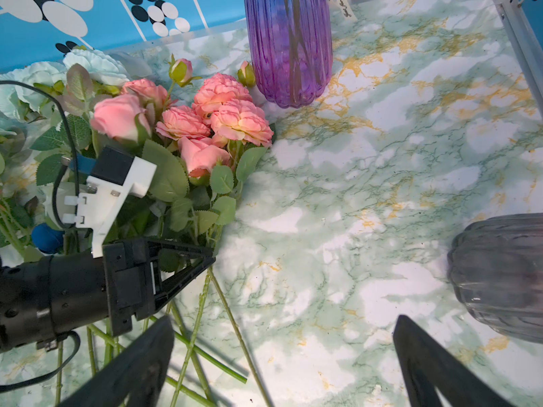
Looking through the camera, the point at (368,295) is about 25.4 centimetres away.
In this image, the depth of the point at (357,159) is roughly 29.4 centimetres.
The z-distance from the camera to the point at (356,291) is 25.6 centimetres.
